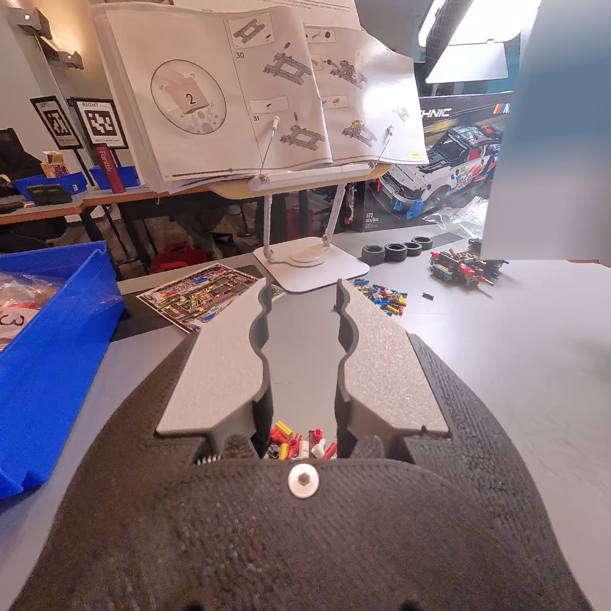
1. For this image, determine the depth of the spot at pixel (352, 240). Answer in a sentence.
Its depth is about 599 millimetres.
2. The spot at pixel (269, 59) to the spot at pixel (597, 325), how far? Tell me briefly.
Close to 540 millimetres.
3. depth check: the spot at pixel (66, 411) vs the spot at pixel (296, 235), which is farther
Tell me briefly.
the spot at pixel (296, 235)
